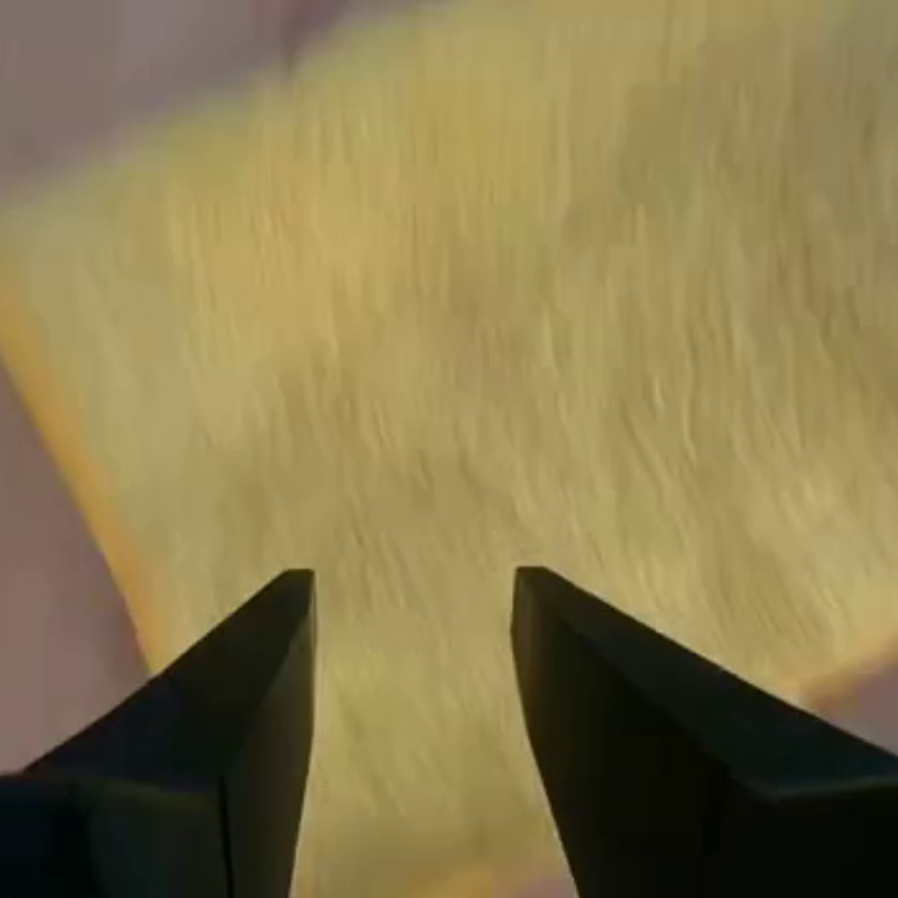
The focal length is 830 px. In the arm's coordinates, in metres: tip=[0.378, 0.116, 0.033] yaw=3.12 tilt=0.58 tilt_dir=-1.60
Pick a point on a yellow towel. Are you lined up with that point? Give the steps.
Yellow towel: at (621, 292)
Where the gripper would land: (388, 616)
Error right in the picture ~ 0.047 m
Error up in the picture ~ 0.063 m
Picture right, in the arm's axes = (cos(yaw), sin(yaw)) = (cos(3.12), sin(3.12)) = (-1.000, 0.022)
Picture up, in the arm's axes = (-sin(yaw), cos(yaw)) = (-0.022, -1.000)
Move = error right * picture right + error up * picture up = 0.047 * (-1.000, 0.022) + 0.063 * (-0.022, -1.000) = (-0.048, -0.062) m
New position = tip + move = (0.378, 0.116) + (-0.048, -0.062) = (0.330, 0.054) m
Distance to move = sqrt((-0.048)**2 + (-0.062)**2) = 0.078 m
Lined up (within 0.02 m)? 0.078 >= 0.02, so no
